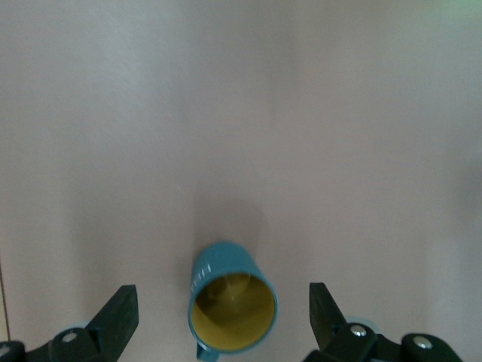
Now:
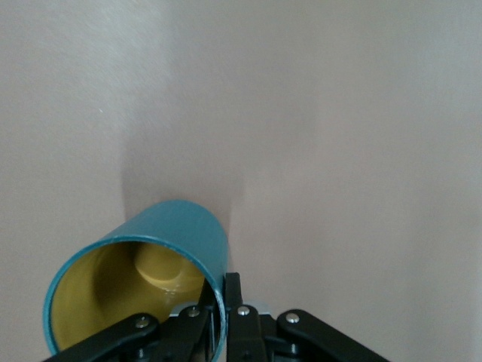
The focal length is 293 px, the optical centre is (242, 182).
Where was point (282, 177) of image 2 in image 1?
[290, 216]
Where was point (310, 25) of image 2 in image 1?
[303, 117]
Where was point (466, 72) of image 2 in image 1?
[410, 136]
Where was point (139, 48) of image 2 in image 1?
[197, 143]
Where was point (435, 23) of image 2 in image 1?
[386, 107]
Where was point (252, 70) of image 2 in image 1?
[267, 149]
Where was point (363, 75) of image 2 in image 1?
[340, 145]
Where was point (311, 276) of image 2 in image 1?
[313, 280]
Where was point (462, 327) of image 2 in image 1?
[421, 310]
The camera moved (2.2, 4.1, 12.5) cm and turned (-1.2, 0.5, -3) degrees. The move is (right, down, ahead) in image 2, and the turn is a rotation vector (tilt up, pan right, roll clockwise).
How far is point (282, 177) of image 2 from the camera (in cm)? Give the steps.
Match in image 1: (290, 216)
Lens distortion: small
Corrected for the turn = (290, 216) rotated by (1.2, -0.5, 3) degrees = (286, 212)
Disparity in y = 212 − 177 = 35 px
Pixels from centre = 212 − 182 = 30 px
Depth = (focal length × move down − pixels from centre × move ahead) / disparity = (293 × 4.1 − 30 × 12.5) / 35 = (1201.3 − 375) / 35 = 826.3 / 35 = 23.6 cm
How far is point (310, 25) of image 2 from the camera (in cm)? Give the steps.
Match in image 1: (303, 117)
Lens distortion: small
Corrected for the turn = (303, 117) rotated by (1.2, -0.5, 3) degrees = (304, 114)
Disparity in y = 114 − 25 = 89 px
Pixels from centre = 114 − 182 = -68 px
Depth = (focal length × move down − pixels from centre × move ahead) / disparity = (293 × 4.1 − (-68) × 12.5) / 89 = (1201.3 − (-850)) / 89 = 2051.3 / 89 = 23.0 cm
